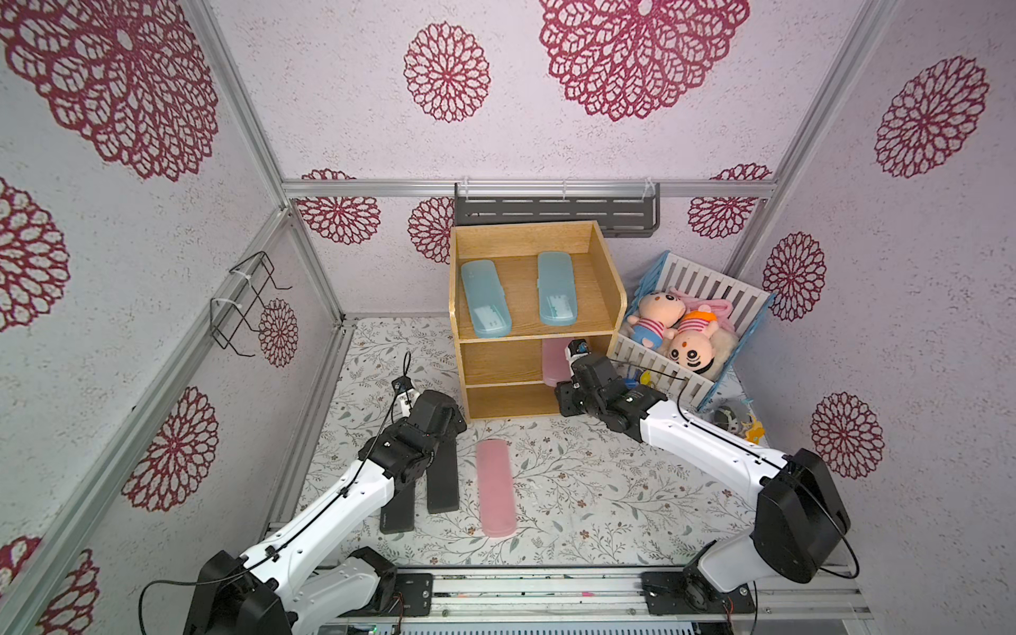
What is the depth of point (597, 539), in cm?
82.2
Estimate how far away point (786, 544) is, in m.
0.444
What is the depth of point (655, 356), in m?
1.019
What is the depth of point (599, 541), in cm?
82.0
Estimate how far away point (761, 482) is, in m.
0.451
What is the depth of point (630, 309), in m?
1.127
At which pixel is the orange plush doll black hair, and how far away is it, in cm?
(697, 344), 98.5 cm
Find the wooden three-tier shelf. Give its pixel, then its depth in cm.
(514, 289), 84.0 cm
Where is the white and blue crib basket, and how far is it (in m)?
(687, 324), 1.036 m
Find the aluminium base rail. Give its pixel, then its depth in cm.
(516, 601), 75.2 cm
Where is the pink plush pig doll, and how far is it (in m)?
(659, 311), 1.050 m
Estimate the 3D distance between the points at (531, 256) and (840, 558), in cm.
89.1
